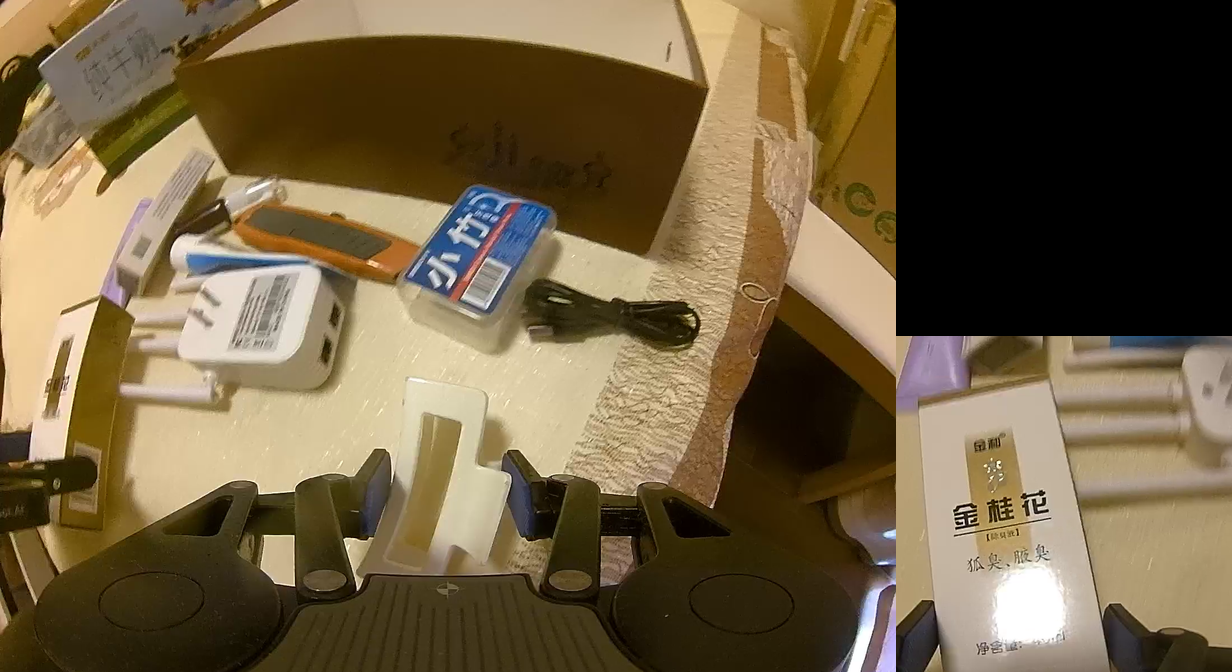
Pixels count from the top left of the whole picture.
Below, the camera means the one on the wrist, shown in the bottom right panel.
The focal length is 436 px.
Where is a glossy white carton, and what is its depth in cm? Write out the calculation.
Location: (1011, 538)
Edge pixels: (932, 577), (1088, 550)
Apparent size = √((1088 - 932)² + (577 - 550)²) = 158 px
Physical size ≈ 5.5 cm
Distance from the camera = focal length · physical size / apparent size = 436 · 5.5 / 158 = 15.2 cm
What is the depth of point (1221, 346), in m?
0.209
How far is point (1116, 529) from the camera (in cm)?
21.0
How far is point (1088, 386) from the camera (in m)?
0.242
